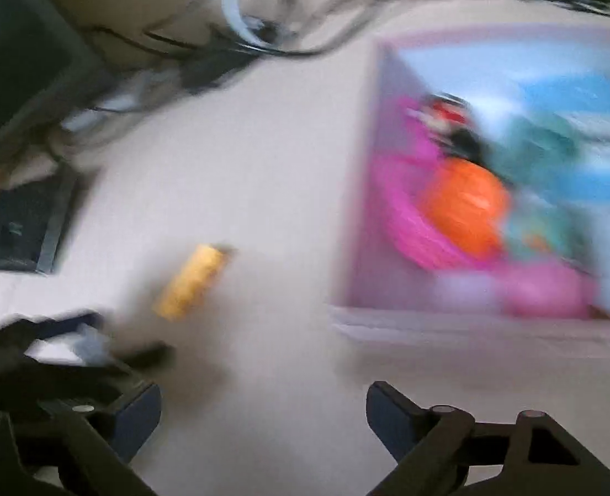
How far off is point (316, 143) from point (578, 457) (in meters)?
0.278

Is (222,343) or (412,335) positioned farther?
(222,343)

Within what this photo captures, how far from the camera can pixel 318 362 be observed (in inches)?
8.73

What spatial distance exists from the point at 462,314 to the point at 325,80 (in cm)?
24.1

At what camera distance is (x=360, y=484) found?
0.583 feet

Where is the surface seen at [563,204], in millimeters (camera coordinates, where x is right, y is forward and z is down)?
(149, 203, -29)

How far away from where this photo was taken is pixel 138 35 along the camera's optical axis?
0.486m

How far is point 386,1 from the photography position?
1.238ft

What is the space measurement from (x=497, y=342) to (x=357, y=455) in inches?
3.52

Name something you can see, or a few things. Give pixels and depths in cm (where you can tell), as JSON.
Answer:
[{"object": "pink box", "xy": [367, 181]}, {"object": "orange brick", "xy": [193, 280], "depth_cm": 28.3}]

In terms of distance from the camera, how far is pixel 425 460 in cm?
6.9

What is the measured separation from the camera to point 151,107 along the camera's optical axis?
485 mm

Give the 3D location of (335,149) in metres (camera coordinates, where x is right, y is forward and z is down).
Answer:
(0.023, 0.297, -0.072)

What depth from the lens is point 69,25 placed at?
325 mm

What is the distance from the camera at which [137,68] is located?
514 mm

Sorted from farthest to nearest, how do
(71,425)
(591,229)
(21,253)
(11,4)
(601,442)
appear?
(21,253) > (11,4) > (591,229) > (601,442) > (71,425)

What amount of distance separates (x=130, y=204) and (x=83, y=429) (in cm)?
35.0

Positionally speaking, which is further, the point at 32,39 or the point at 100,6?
the point at 100,6
